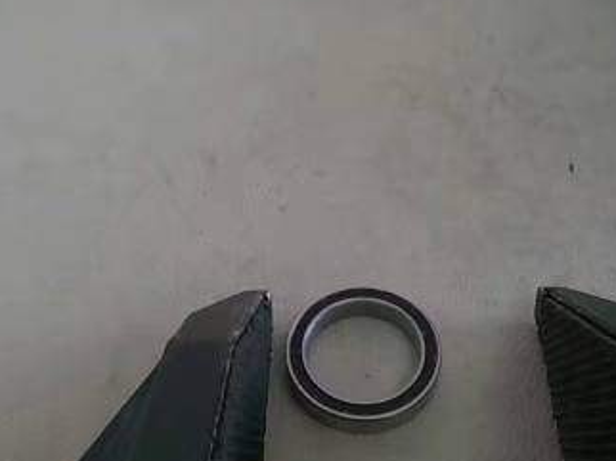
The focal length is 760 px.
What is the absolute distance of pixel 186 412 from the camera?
0.078m

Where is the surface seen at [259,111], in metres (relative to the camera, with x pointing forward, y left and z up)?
(0.135, 0.009, 0.021)

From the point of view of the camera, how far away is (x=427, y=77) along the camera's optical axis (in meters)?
0.139

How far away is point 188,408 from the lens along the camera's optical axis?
79 mm

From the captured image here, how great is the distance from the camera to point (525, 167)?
12.4 centimetres

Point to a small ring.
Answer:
(362, 356)

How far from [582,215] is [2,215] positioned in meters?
0.092

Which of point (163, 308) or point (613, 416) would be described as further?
point (163, 308)

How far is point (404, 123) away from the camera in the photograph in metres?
0.132

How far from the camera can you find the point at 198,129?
0.133 m

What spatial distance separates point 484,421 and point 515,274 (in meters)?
0.025

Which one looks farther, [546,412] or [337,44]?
[337,44]

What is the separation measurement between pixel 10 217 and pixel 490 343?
7.7 cm

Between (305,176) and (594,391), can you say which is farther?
(305,176)

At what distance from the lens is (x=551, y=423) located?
94 mm

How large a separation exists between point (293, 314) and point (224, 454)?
0.033 m

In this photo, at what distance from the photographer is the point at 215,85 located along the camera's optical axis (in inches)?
5.53

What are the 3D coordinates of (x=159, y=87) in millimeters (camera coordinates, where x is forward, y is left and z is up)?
(141, 27, 26)
